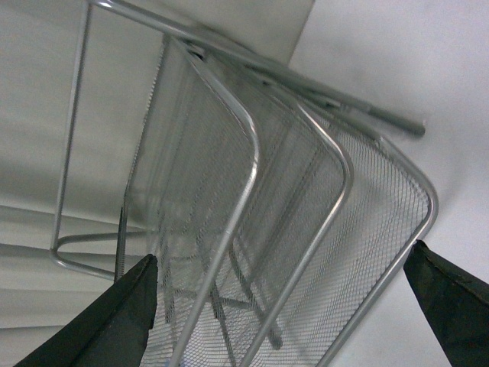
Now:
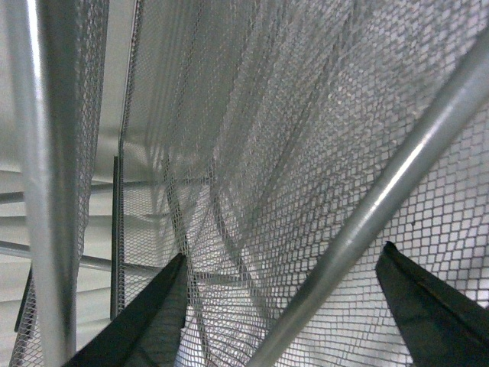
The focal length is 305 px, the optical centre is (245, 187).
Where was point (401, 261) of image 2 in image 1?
on the gripper
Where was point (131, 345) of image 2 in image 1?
on the gripper
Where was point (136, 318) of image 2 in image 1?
on the gripper
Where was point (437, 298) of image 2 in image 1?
on the gripper
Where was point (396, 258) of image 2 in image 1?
on the gripper
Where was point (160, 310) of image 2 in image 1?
on the gripper
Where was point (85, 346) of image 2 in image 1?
on the gripper
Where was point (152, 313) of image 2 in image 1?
on the gripper
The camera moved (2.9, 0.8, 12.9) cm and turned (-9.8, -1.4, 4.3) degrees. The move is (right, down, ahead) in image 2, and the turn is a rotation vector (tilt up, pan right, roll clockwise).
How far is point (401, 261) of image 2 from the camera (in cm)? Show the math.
Match in image 1: it moves with the camera, so can't triangulate
Depth by eye ≈ 9.0 cm
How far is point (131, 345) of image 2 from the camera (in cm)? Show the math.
Match in image 1: it moves with the camera, so can't triangulate
Depth by eye ≈ 6.8 cm
